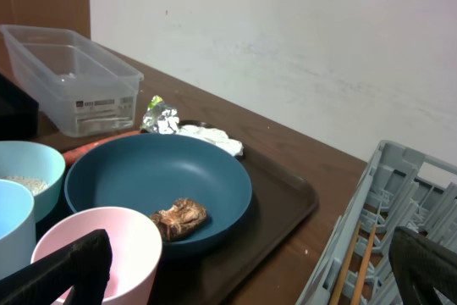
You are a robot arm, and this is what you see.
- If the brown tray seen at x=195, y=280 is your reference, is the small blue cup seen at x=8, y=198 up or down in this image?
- up
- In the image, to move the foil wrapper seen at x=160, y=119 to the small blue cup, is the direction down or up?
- down
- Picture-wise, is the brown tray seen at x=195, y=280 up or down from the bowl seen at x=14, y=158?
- down
